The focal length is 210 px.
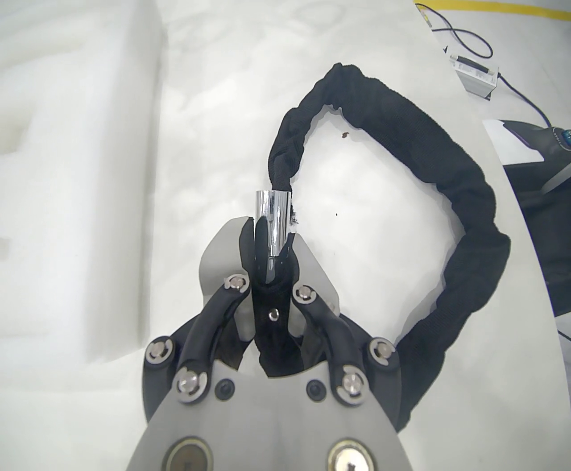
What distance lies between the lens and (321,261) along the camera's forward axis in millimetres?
147

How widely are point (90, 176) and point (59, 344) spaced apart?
0.09 m

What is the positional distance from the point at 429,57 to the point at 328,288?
0.831 ft

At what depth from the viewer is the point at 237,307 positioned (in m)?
0.08

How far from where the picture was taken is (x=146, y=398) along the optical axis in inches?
2.32

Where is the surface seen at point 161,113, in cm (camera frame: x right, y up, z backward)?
(-9.5, 10.7, -17.8)

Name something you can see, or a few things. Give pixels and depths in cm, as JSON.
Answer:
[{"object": "chrome lock cylinder", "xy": [273, 215], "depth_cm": 11.6}]

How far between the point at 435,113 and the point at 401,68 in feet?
0.18

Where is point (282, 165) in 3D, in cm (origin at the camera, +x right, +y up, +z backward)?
(0.6, 4.8, -13.9)

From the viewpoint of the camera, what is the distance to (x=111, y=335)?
115 millimetres

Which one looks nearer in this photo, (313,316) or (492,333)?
(313,316)

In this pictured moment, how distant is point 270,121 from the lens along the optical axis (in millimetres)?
175

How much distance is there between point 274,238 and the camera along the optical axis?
0.363 ft

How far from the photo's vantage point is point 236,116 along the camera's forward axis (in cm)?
17.6

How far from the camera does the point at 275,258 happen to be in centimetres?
10.9

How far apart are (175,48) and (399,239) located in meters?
0.27

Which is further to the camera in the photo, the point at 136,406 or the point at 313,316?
the point at 136,406
